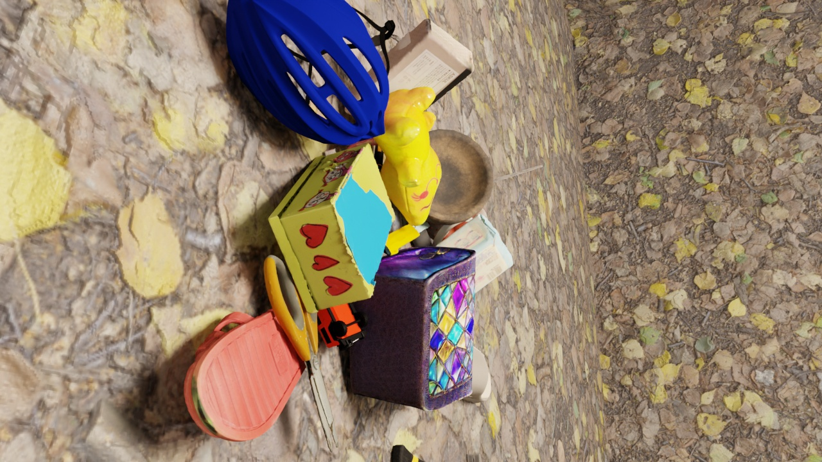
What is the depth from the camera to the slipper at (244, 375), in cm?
57.6
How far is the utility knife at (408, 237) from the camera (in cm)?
90.5
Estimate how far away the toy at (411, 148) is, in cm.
83.8
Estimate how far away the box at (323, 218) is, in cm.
69.9
